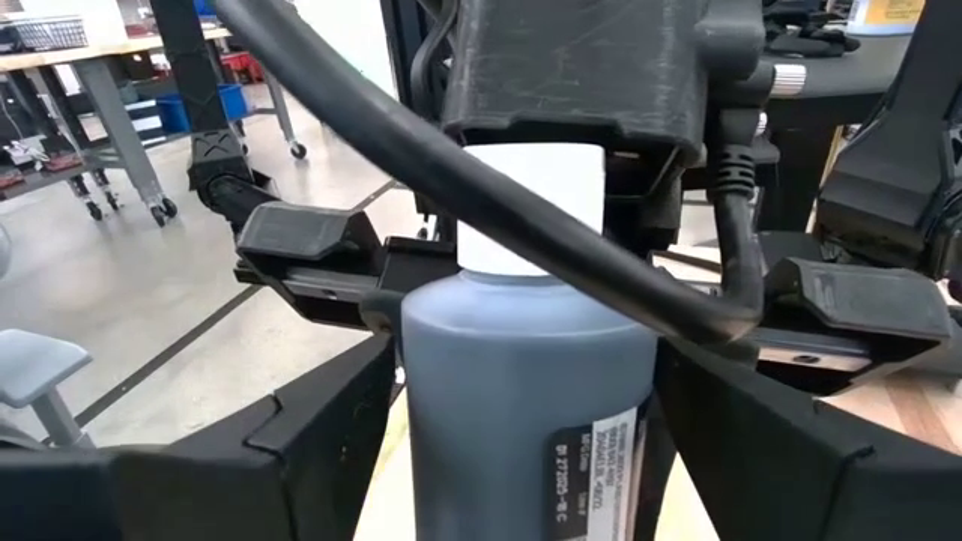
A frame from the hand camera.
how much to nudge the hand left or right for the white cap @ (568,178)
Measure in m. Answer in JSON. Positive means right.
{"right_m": 0.003}

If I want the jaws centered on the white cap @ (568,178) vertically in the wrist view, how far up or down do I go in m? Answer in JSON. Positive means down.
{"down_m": -0.043}

